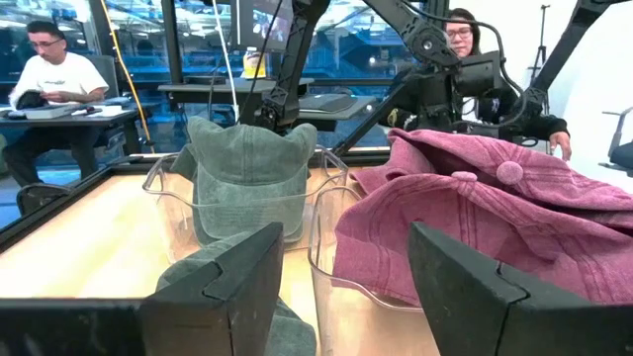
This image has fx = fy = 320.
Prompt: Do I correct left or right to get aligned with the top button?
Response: Right.

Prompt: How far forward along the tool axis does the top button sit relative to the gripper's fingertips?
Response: 128mm.

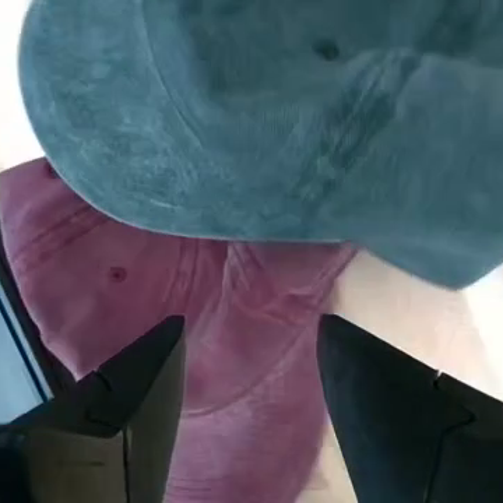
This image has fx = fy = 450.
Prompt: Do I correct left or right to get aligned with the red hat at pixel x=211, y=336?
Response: Left.

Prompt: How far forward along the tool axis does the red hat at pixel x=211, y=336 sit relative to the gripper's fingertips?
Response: 58mm.

